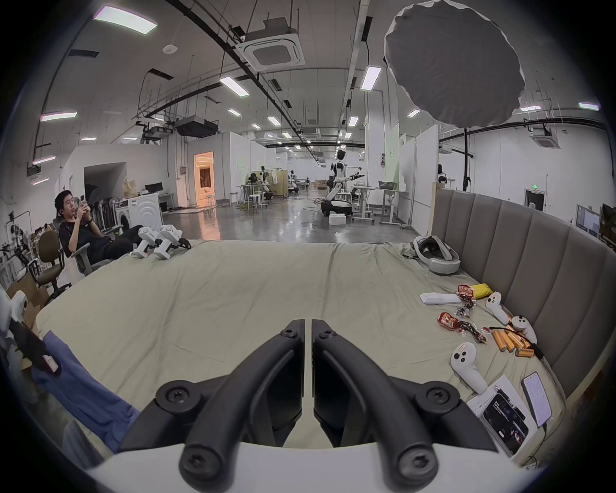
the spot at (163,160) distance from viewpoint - 5.318 metres
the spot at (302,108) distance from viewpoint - 6.215 metres
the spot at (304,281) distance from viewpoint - 0.639 metres
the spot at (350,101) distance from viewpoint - 5.241 metres
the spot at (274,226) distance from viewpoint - 3.649 metres
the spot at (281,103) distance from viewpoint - 5.776 metres
